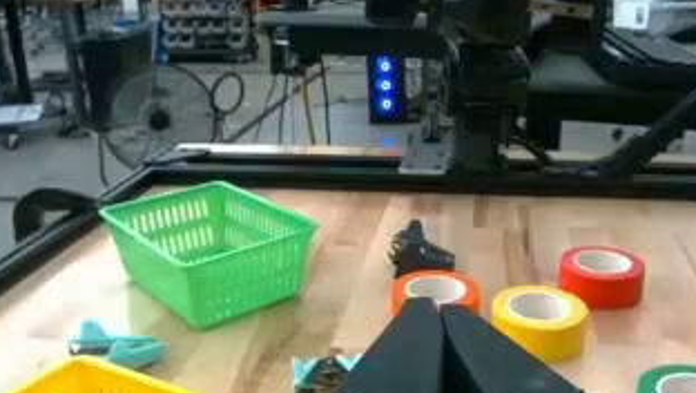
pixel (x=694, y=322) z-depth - 486 mm
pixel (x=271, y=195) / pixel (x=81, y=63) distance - 2603 mm
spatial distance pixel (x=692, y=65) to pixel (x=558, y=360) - 534 mm
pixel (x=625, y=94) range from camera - 861 mm
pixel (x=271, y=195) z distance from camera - 751 mm
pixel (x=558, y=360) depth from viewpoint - 453 mm
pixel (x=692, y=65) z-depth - 835 mm
